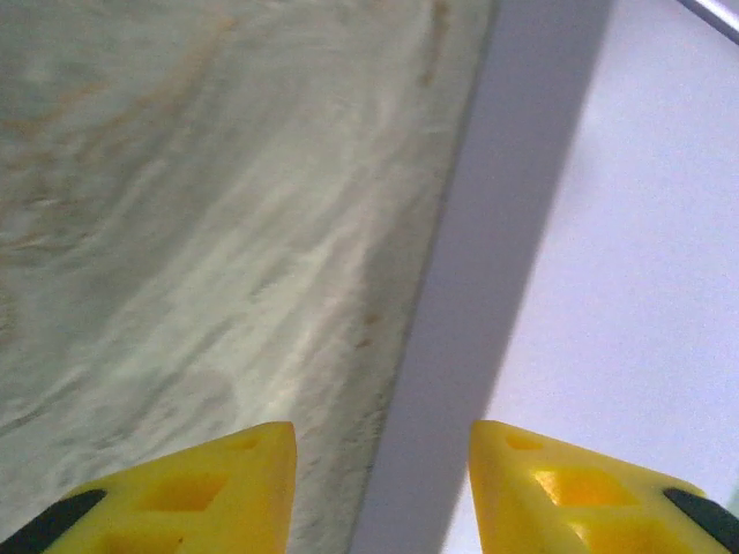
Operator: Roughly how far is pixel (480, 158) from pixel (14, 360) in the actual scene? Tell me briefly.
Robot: Looks like 0.120m.
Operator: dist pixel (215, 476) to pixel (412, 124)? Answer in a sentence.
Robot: That's roughly 0.095m.
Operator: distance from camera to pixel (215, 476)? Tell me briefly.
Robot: 0.070m.
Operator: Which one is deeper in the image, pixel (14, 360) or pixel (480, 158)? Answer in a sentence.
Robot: The farther one is pixel (480, 158).
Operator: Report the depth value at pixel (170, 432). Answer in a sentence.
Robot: I'd say 0.116m.
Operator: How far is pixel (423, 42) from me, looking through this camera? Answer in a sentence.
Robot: The depth is 0.116m.
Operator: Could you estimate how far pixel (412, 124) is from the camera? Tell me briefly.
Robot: Around 0.121m.
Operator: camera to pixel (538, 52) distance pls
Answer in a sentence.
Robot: It's roughly 0.110m from the lens.
